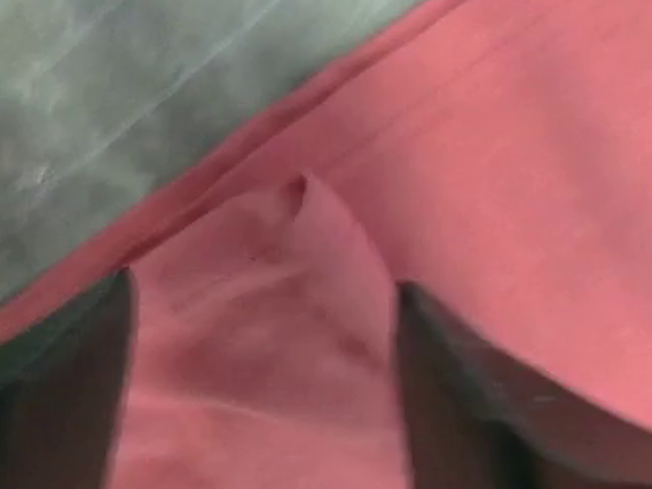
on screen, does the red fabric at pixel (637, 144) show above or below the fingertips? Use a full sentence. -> In the frame, the red fabric at pixel (637, 144) is above the fingertips.
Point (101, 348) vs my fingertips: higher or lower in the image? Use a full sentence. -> Point (101, 348) is lower in the image.
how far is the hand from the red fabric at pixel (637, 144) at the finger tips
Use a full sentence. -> The red fabric at pixel (637, 144) is located 11 centimetres from the end effector's fingertips.
